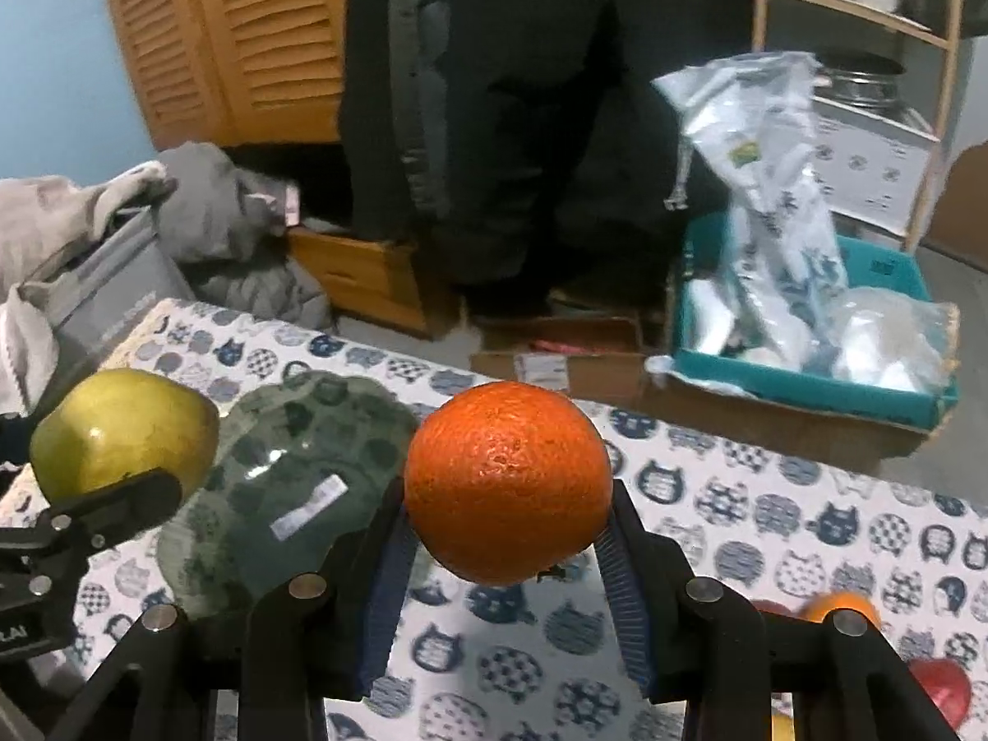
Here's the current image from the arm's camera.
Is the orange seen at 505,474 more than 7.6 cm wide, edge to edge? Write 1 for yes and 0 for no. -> 0
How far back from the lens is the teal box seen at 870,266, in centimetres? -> I'd estimate 57.1 cm.
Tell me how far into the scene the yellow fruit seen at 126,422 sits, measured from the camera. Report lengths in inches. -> Depth: 5.3 in.
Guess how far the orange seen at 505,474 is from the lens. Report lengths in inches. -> Around 3.6 in.
